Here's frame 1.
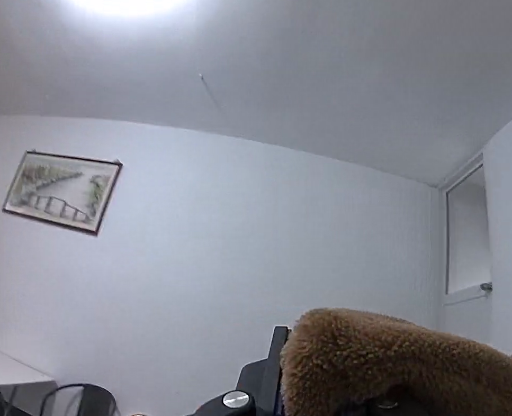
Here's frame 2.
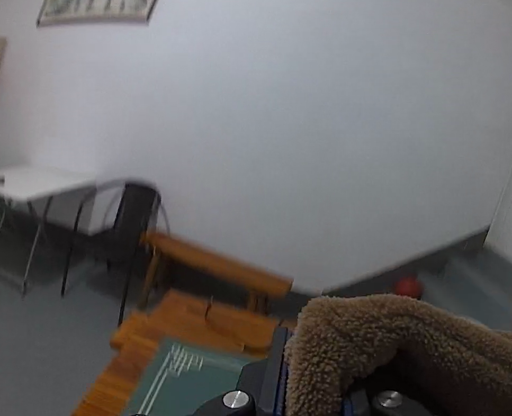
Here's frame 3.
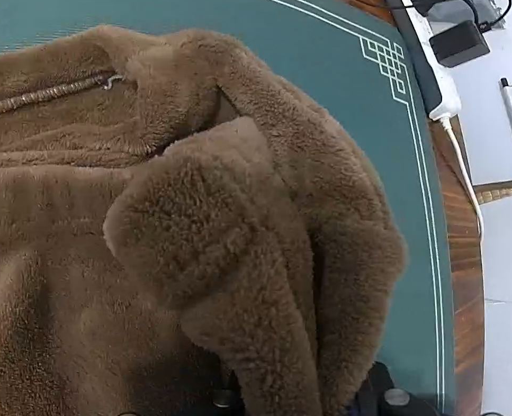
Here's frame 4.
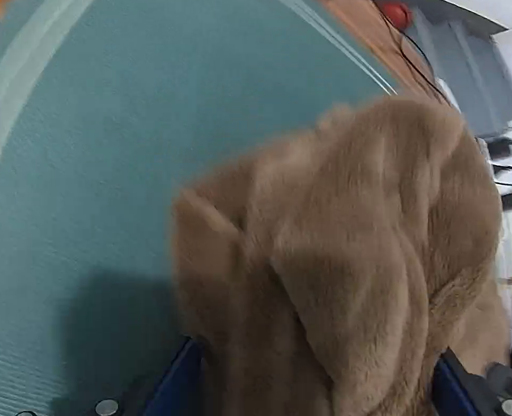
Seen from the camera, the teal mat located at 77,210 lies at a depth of 0.11m.
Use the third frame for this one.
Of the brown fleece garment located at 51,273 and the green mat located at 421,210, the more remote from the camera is the green mat.
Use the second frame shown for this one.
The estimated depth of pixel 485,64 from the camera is 1.72m.
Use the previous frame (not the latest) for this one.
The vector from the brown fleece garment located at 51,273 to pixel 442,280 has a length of 0.33m.
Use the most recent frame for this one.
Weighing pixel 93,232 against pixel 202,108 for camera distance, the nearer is pixel 93,232.
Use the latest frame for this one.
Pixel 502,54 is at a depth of 1.42m.
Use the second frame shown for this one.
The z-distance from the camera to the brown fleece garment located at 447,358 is 0.07m.
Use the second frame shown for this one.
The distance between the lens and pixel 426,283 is 1.89m.
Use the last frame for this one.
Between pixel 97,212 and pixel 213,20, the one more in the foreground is pixel 97,212.
